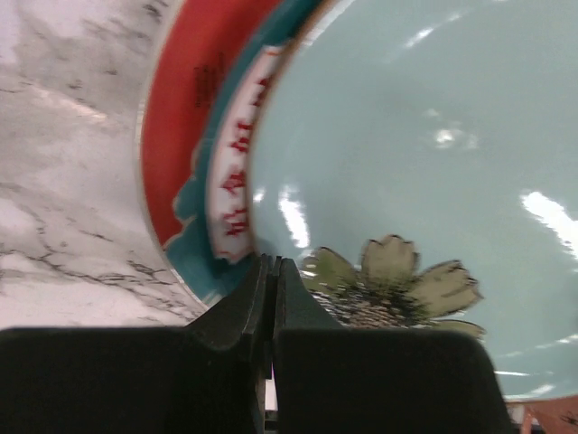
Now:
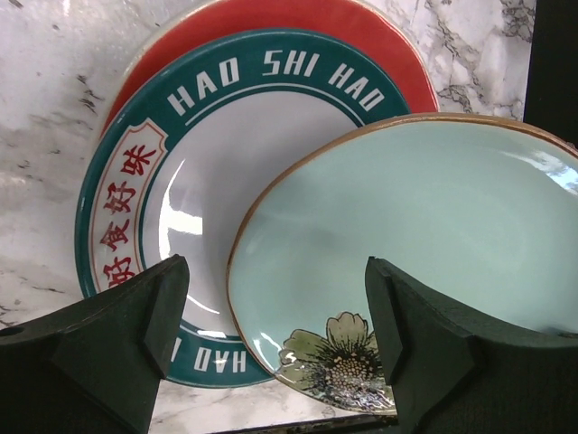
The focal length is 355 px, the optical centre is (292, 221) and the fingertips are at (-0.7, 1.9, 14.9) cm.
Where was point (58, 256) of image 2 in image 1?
[108, 199]
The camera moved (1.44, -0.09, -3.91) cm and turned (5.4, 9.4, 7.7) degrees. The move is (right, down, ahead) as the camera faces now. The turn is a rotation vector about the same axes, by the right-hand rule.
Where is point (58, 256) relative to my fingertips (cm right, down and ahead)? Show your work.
Match in image 1: (108, 199)
Lens distortion: small
Without the rotation = (108, 199) rotated by (-5.4, -9.4, -7.7) degrees = (27, 264)
Parallax in x = 27 - 58 = -31 px
Pixels from centre = 27 - 292 = -265 px
Depth = (focal length · move right - pixels from centre · move ahead) / parallax = (355 · 1.44 - (-265) · (-3.91)) / (-31) = (511.2 - 1036.15) / (-31) = -524.95 / (-31) = 16.9 cm
Right of the camera = (x - centre x) · depth / focal length = (58 - 292) · 16.9 / 355 = -11.1 cm
Down from the camera = (y - centre y) · depth / focal length = (256 - 221) · 16.9 / 355 = 1.7 cm
From the fingertips = (right, down, depth) - fingertips = (-11.1, 1.7, 16.9) - (-0.7, 1.9, 14.9) = (-10.4, -0.2, 2.0) cm
Between the fingers? no
